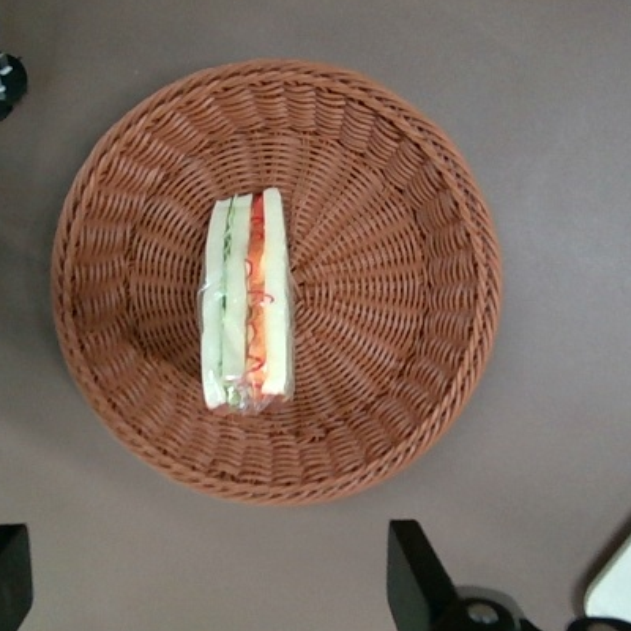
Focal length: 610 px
<question>Depth estimate for the sandwich seen at (248,305), please. Report lengths in centimetres.</question>
<answer>About 35.9 cm.</answer>
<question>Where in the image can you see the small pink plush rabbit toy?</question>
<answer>No small pink plush rabbit toy in view, so I can't say.</answer>
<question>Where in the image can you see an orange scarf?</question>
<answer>There isn't an orange scarf in this view.</answer>
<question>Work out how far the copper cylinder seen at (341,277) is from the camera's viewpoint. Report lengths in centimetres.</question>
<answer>I can't find the copper cylinder in this picture.</answer>
<question>Find the round reddish-brown basket. Give the pixel, then the depth in centimetres.</question>
<answer>(395,273), 42.6 cm</answer>
